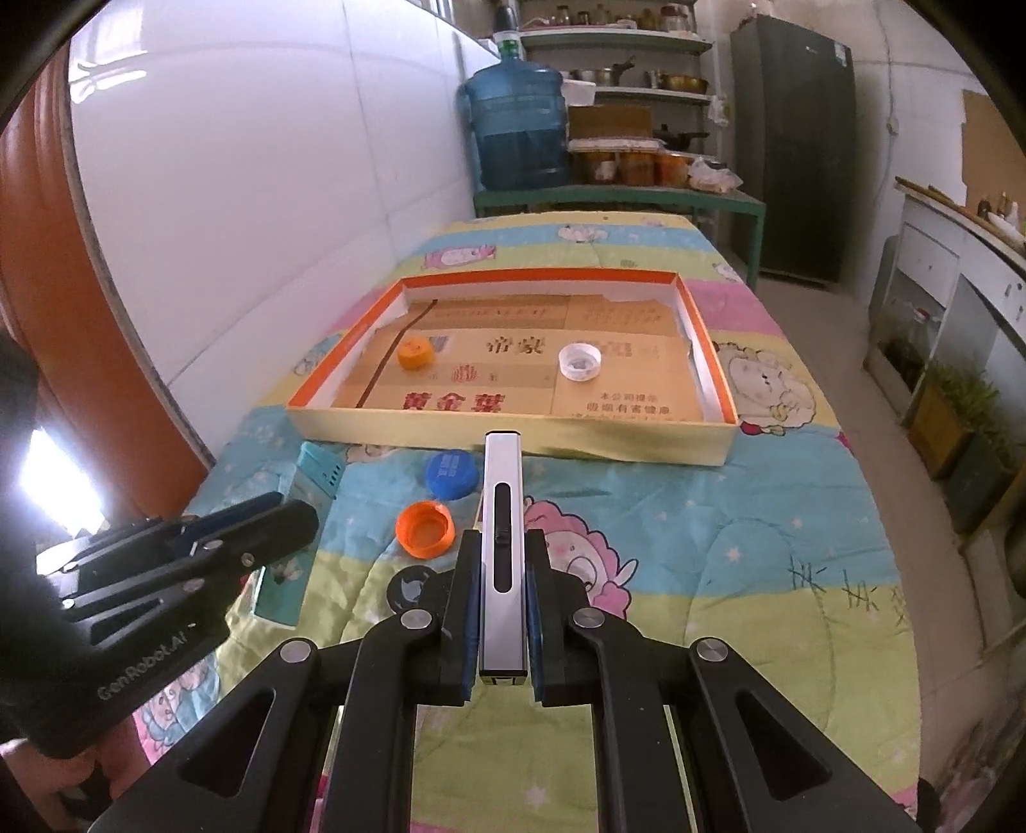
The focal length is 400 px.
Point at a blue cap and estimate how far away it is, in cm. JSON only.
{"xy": [453, 474], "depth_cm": 22.0}
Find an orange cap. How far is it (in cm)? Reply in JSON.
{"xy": [425, 528], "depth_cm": 20.6}
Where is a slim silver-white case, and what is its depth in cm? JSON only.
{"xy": [504, 513], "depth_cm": 11.3}
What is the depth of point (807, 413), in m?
0.232
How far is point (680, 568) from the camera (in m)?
0.173
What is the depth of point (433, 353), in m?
0.321
